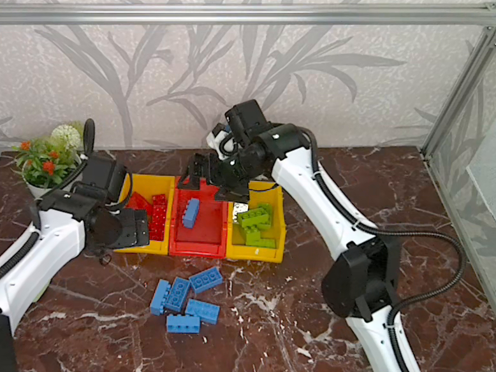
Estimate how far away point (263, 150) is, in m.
0.743
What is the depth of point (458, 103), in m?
1.118
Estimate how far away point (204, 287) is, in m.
0.965
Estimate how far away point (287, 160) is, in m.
0.719
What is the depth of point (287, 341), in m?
0.911
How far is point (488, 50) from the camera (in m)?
1.010
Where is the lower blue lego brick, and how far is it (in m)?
(183, 323), 0.906 m
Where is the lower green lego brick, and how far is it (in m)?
(255, 220), 1.043 m
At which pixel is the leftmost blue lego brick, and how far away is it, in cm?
(162, 286), 95.1 cm
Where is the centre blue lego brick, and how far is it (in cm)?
(208, 313), 93.2 cm
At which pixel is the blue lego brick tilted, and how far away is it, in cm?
(174, 299), 94.4 cm
